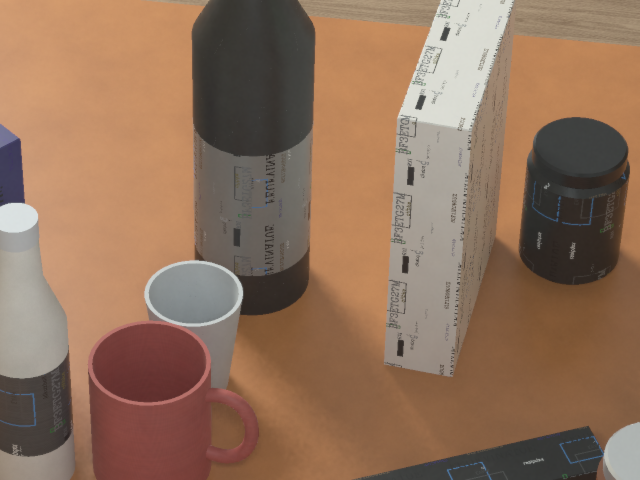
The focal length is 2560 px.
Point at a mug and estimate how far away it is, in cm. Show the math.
Pixel: (162, 426)
Endpoints: (90, 400), (245, 400)
Apparent size = 245 − 90 = 155 px
Physical size ≈ 10.6 cm
Depth = focal length × physical size / apparent size = 2560 × 10.6 / 155 = 175.1 cm
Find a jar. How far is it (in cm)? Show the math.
Pixel: (574, 201)
Endpoints: (563, 283), (584, 118)
Apparent size = √((584 − 563)² + (283 − 118)²) = 166 px
Physical size ≈ 12.7 cm
Depth = focal length × physical size / apparent size = 2560 × 12.7 / 166 = 195.9 cm
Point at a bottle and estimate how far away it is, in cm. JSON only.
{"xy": [32, 359], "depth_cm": 170.9}
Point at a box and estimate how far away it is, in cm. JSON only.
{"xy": [447, 182], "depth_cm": 177.5}
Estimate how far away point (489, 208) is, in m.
1.94
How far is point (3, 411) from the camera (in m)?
1.74
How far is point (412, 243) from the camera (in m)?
1.82
